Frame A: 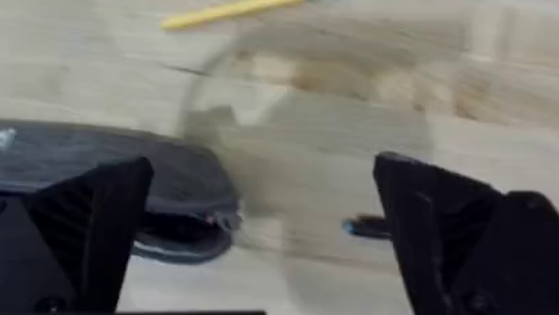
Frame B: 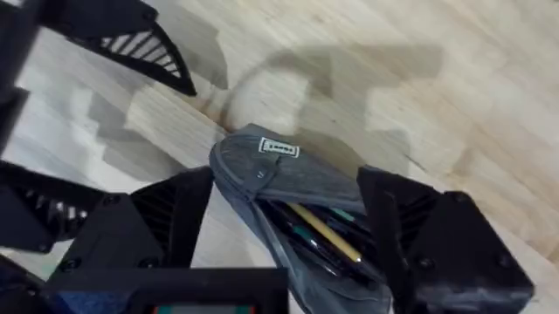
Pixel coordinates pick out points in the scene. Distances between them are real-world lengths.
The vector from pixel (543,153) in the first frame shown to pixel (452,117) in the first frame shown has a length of 7.9 cm.
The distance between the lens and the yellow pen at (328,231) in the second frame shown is 31.1 cm.
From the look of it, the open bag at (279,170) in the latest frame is 27.4 cm from the camera.
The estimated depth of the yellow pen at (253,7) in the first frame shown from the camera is 36.9 cm.
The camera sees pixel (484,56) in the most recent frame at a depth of 30.8 cm.
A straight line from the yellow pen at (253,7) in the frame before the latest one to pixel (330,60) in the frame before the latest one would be 7.2 cm long.
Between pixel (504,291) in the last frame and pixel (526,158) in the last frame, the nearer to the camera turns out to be pixel (504,291) in the last frame.
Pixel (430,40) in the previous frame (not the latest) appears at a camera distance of 38.7 cm.
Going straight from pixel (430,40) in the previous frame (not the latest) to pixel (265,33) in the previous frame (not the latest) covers 12.9 cm.
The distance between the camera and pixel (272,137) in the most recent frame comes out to 31.6 cm.
